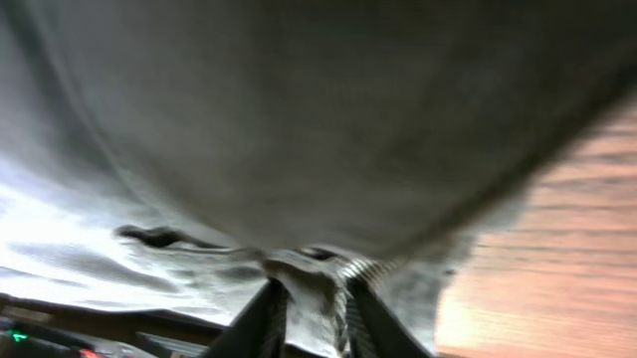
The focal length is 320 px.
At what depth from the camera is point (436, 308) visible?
0.441ft

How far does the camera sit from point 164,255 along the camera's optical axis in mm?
133

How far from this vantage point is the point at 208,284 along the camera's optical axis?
0.481 ft

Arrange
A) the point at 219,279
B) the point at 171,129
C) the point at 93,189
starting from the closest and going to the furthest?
the point at 171,129, the point at 93,189, the point at 219,279

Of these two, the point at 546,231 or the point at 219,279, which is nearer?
the point at 546,231

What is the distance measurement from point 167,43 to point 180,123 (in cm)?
2.2

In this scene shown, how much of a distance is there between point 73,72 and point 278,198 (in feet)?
0.192

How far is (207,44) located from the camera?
6.2 centimetres

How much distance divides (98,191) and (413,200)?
10.7 centimetres

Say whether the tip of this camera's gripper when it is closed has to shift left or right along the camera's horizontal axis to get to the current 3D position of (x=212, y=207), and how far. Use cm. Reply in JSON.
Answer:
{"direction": "left", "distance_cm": 3.3}

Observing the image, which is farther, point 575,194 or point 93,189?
point 93,189

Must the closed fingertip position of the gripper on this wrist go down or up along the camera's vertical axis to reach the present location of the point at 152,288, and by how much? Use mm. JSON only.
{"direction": "down", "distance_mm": 23}

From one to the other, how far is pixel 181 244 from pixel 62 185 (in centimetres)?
4.7

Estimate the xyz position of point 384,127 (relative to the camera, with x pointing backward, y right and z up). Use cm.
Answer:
(-6.9, 1.5, 1.1)

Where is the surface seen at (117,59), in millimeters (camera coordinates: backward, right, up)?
(-69, -42, 25)

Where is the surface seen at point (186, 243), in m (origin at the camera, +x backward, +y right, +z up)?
(-0.125, -0.050, -0.025)

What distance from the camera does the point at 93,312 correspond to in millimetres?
242

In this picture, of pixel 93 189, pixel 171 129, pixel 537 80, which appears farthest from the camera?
pixel 93 189

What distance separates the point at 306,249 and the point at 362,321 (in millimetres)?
43

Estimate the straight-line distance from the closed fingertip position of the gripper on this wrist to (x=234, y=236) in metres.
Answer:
0.037

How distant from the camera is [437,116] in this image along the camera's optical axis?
0.210 ft

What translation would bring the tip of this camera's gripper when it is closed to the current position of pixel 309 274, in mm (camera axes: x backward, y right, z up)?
(-24, -2, -1)

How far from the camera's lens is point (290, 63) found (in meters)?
0.061

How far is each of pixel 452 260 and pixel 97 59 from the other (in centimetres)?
11.0

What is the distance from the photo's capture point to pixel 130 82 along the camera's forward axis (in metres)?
0.073

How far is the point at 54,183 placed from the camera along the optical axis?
11.6cm
